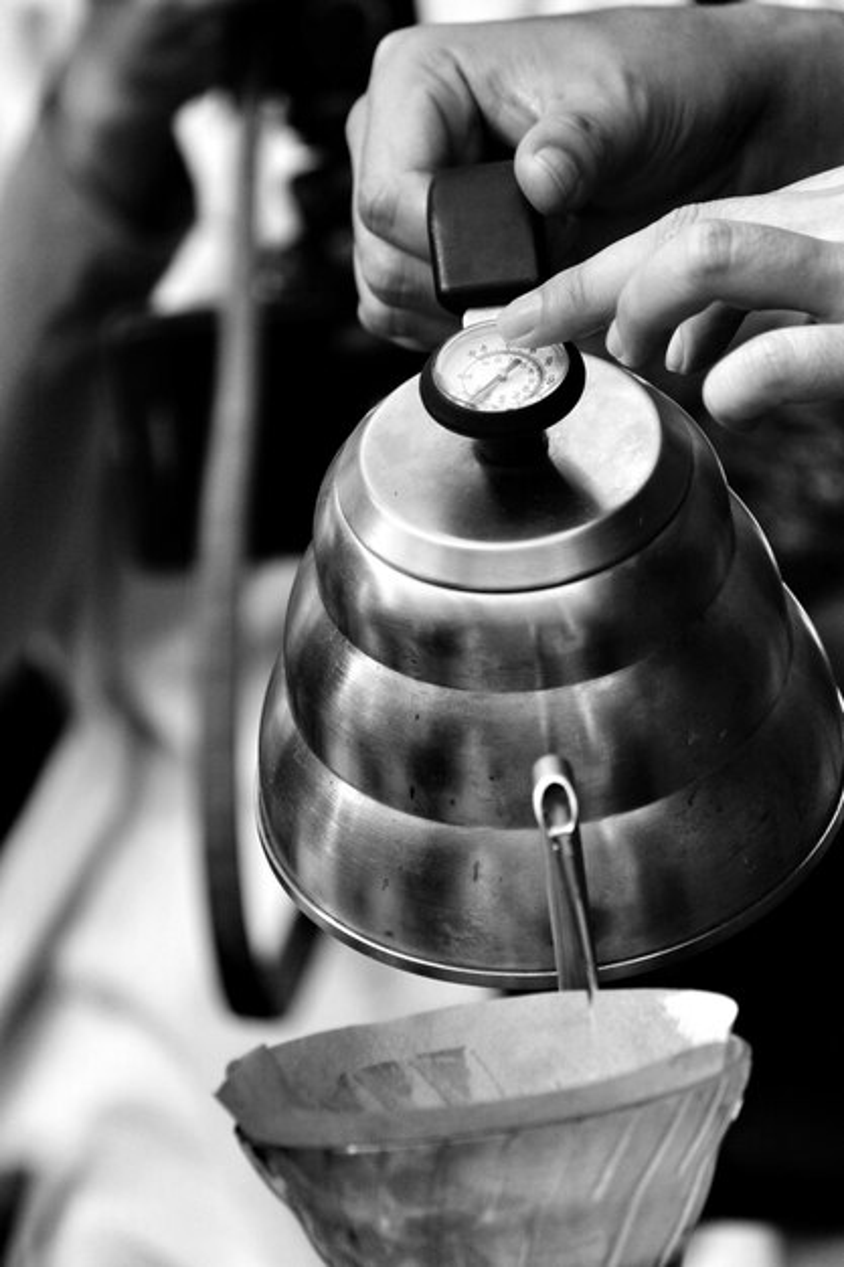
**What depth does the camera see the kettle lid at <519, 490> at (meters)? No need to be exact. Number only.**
0.62

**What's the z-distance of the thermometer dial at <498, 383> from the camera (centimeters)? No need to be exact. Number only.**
63

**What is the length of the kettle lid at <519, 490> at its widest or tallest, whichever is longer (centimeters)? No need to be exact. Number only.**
9

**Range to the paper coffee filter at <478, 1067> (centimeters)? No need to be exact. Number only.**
59

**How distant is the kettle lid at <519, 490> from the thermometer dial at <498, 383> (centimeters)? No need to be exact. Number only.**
3

